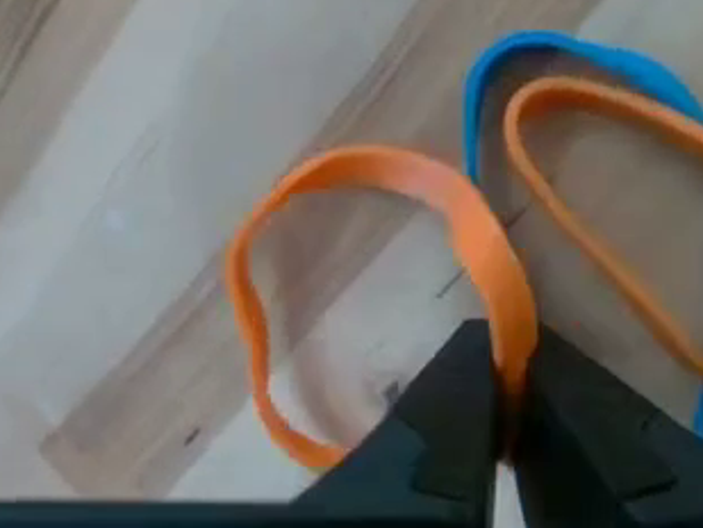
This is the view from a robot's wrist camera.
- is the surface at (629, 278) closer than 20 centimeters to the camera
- Yes.
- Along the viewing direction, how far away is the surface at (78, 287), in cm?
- About 14 centimeters.
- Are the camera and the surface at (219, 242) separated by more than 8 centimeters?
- Yes.
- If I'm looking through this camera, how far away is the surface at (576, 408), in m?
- About 0.07 meters.
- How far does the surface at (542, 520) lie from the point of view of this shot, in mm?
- About 83 millimeters.
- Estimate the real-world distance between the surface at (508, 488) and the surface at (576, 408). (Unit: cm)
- About 4 centimeters.
